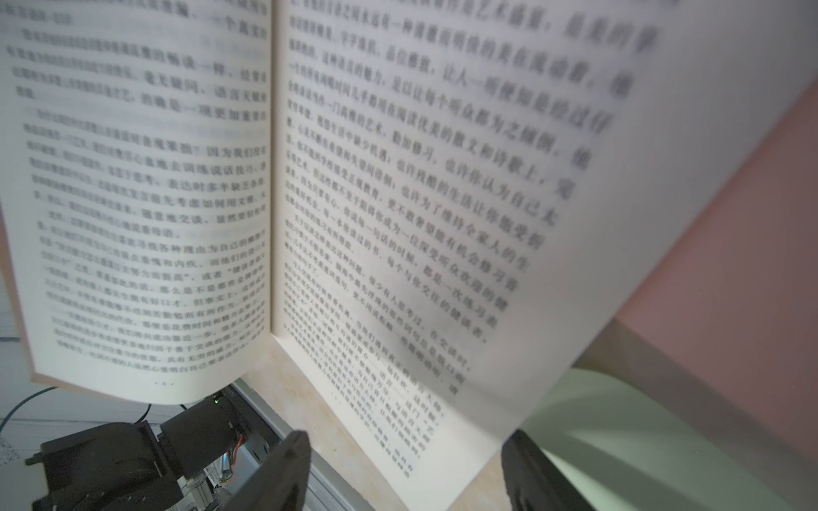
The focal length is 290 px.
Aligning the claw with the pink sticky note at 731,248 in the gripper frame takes two inches right and three inches up.
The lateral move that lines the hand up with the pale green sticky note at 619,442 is two inches right.
